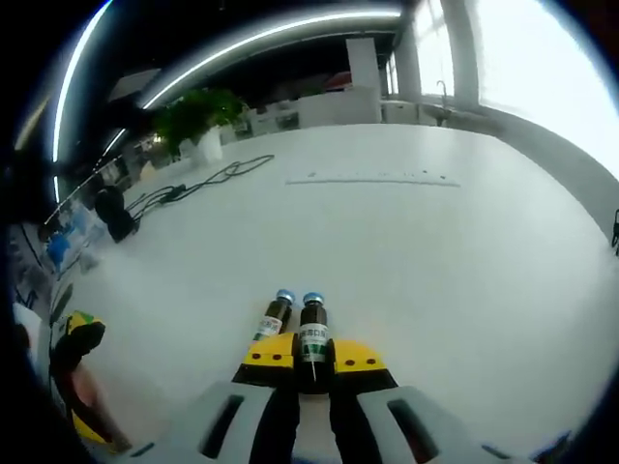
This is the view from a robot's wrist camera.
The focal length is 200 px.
Distance between the long flat strip seen at (373, 178) and the table seen at (406, 232) please
Options: 20.0 cm | 14.2 cm
Answer:
14.2 cm
What depth would a depth sensor at the camera report for the point at (289, 265)?
Options: 19.2 cm | 8.9 cm
Answer:
19.2 cm
Tell me how much more distant the long flat strip seen at (373, 178) is than the point at (356, 235).
Options: 14.4 cm | 10.2 cm | 28.5 cm | 20.2 cm
Answer:
10.2 cm
Between the point at (353, 81) and the table seen at (406, 232), which is at greater depth?
Options: the table seen at (406, 232) | the point at (353, 81)
Answer:
the point at (353, 81)
Estimate how far the point at (289, 265) lies from the leafy green plant seen at (193, 116) in the physical scene.
Options: 102.3 cm | 257.8 cm | 64.5 cm | 162.4 cm
Answer:
64.5 cm
Give the depth of the leafy green plant seen at (193, 116) relative to the camera.
Options: 48.8 cm | 25.6 cm
Answer:
48.8 cm
Need depth of the point at (461, 121) from the camera.
Options: 26.6 cm | 101.5 cm | 52.0 cm
Answer:
101.5 cm
is the point at (231, 155) nearer to camera compared to the point at (234, 224)
Options: No | Yes
Answer:
No
